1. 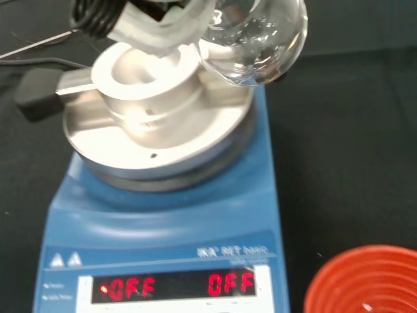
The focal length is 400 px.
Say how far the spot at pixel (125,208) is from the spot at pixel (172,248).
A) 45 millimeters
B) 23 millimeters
A
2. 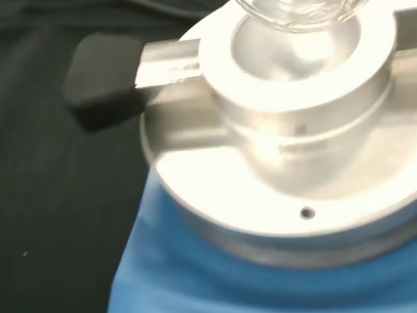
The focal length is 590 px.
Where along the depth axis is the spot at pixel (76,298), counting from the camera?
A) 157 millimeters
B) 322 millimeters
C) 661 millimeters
B
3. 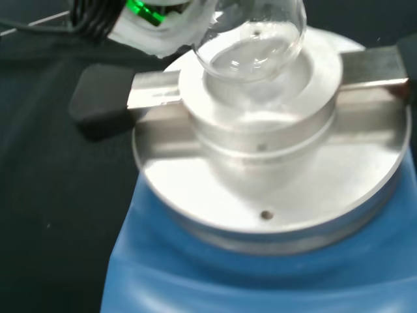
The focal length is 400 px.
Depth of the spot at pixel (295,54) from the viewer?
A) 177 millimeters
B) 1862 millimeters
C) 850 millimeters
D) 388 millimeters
A
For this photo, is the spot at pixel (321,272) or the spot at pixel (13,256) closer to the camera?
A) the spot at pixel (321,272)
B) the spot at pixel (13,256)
A
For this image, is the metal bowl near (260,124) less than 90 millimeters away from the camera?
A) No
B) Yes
A
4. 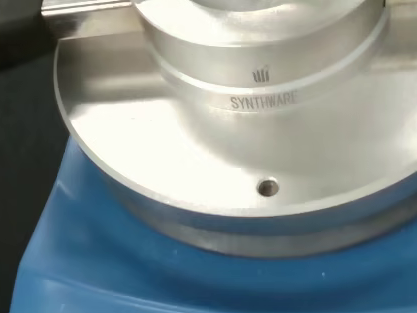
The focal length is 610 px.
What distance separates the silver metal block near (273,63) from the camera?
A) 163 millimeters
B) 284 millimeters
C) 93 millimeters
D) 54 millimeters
A
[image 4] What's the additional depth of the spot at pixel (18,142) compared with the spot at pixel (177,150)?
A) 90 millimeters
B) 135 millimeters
B
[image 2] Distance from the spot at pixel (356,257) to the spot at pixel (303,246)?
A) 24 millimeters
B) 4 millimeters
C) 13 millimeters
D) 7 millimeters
A
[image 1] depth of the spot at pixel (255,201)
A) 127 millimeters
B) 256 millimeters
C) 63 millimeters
B
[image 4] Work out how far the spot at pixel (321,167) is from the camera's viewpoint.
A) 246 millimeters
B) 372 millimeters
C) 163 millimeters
C
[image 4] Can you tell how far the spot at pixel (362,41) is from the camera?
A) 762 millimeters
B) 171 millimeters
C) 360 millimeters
B
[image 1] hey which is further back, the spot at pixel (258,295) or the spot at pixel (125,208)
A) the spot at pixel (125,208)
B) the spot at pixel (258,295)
A
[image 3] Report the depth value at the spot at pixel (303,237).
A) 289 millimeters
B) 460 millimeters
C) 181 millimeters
C
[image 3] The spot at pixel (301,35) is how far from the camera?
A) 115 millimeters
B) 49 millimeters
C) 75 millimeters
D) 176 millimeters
D
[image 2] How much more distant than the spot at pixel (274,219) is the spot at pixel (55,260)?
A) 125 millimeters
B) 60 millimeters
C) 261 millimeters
A
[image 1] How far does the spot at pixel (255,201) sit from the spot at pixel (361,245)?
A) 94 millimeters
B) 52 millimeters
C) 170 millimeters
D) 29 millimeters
A
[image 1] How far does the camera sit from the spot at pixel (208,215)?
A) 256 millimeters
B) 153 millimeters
A
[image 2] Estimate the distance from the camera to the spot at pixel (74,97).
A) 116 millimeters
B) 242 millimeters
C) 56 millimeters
B
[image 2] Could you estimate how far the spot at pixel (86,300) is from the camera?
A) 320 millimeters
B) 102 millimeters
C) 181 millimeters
A
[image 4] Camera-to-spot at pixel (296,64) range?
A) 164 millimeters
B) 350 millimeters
A
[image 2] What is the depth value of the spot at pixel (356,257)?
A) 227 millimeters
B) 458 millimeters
A
